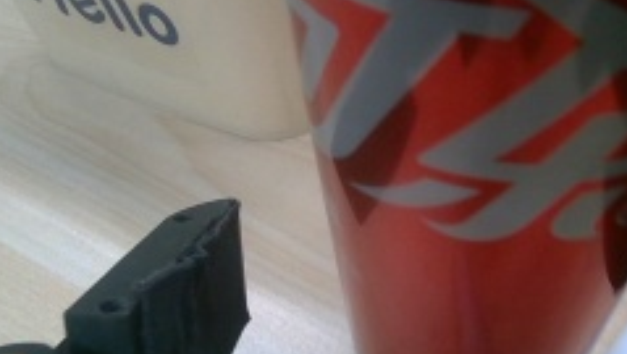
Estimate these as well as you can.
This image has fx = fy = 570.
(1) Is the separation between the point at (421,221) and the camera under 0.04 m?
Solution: No
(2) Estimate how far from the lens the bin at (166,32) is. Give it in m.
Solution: Approximately 0.193 m
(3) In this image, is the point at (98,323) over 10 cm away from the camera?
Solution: No
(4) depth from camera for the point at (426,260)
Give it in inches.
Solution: Approximately 2.9 in
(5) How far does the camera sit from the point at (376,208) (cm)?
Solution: Approximately 7.3 cm
